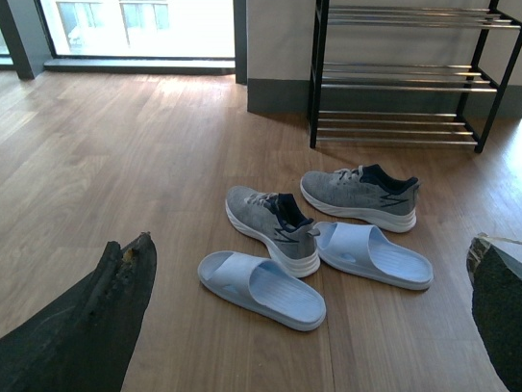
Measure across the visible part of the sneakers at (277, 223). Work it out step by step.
True size ≈ 10.0 cm
Edges: (262, 242), (295, 202)
Apparent size = √((295 − 262)² + (242 − 202)²) = 52 px
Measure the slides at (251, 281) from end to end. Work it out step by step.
True size ≈ 23.6 cm
Edges: (202, 260), (325, 312)
Apparent size = √((325 − 202)² + (312 − 260)²) = 134 px
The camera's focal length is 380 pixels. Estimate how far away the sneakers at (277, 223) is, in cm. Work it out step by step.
Depth = focal length × true size / apparent size = 380 × 10.0 / 52 = 73.1 cm
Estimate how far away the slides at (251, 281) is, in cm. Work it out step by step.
Depth = focal length × true size / apparent size = 380 × 23.6 / 134 = 66.9 cm
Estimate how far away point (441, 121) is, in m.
1.239
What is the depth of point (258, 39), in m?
1.189
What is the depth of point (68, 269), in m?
0.718
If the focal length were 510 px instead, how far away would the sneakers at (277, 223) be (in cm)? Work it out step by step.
Depth = focal length × true size / apparent size = 510 × 10.0 / 52 = 98.1 cm
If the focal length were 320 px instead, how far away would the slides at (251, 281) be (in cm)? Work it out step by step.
Depth = focal length × true size / apparent size = 320 × 23.6 / 134 = 56.4 cm
